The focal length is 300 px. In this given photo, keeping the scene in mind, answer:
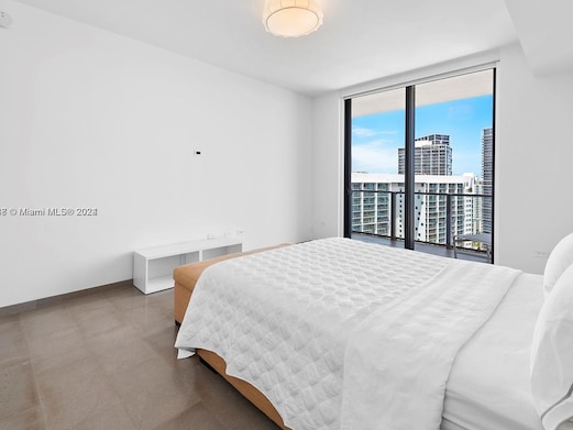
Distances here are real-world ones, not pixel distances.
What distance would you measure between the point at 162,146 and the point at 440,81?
12.6ft

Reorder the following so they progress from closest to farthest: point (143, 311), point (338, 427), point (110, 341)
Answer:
1. point (338, 427)
2. point (110, 341)
3. point (143, 311)

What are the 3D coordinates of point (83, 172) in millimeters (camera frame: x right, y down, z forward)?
(-2072, -442, 3278)

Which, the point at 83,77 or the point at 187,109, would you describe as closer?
the point at 83,77

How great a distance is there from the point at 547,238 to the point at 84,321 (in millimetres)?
4683

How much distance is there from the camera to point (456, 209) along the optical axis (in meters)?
4.74

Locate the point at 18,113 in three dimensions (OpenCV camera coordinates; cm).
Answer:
(-240, -91, 291)

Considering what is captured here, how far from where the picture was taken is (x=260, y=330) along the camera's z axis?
1567mm

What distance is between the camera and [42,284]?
10.2 feet

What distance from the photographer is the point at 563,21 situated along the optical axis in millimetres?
2126

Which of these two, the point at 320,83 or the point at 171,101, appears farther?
the point at 320,83

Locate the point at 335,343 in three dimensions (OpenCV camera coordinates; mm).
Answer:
(203, 517, 1217)

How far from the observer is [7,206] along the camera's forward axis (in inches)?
114

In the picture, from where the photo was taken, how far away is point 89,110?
10.7 feet

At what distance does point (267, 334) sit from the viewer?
1.52 metres

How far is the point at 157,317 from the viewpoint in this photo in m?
2.79

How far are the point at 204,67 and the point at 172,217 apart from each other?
6.56 feet

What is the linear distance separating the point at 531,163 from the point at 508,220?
27.0 inches

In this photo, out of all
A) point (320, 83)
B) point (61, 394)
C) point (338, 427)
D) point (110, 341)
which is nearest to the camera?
point (338, 427)

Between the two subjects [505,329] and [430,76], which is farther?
[430,76]

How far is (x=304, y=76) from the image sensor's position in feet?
14.5

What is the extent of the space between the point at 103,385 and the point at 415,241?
4.49 m

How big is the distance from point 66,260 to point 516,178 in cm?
494
